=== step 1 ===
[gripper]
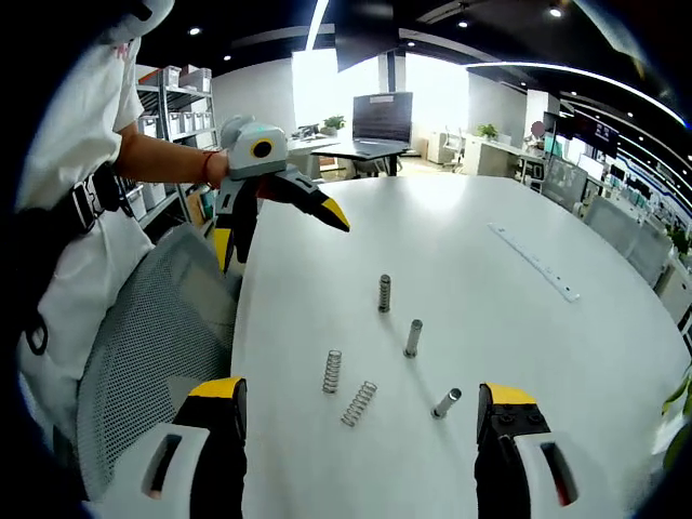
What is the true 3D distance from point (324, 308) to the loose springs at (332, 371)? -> Best guess: 103 mm.
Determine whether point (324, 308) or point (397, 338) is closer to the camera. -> Point (397, 338), I think.
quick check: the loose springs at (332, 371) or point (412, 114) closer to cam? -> The loose springs at (332, 371), it seems.
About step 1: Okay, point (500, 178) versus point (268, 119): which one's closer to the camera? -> Point (500, 178), it seems.
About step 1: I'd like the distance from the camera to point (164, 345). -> It's roughly 202 mm from the lens.
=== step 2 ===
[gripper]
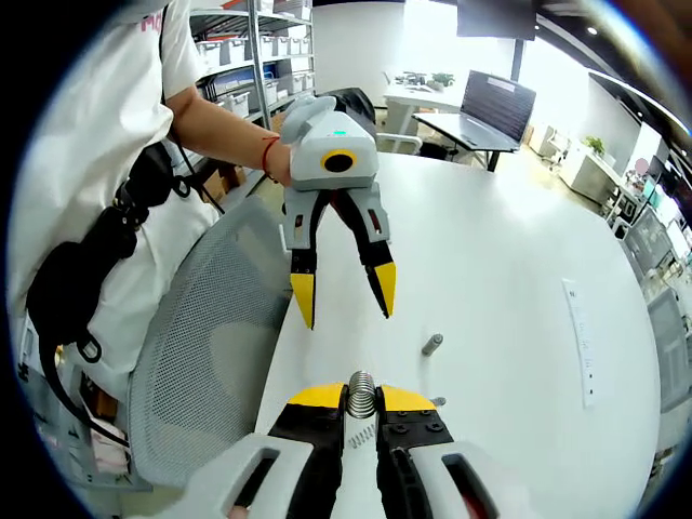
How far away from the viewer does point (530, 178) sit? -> Roughly 2145 mm from the viewpoint.
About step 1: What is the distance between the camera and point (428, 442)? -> 178 mm, roughly.
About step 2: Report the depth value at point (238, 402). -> Close to 266 mm.
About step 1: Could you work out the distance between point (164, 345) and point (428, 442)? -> About 322 mm apart.
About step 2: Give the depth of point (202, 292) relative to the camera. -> Estimated at 263 mm.
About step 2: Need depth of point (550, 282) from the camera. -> 375 mm or so.
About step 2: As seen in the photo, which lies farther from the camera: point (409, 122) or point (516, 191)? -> My answer is point (409, 122).
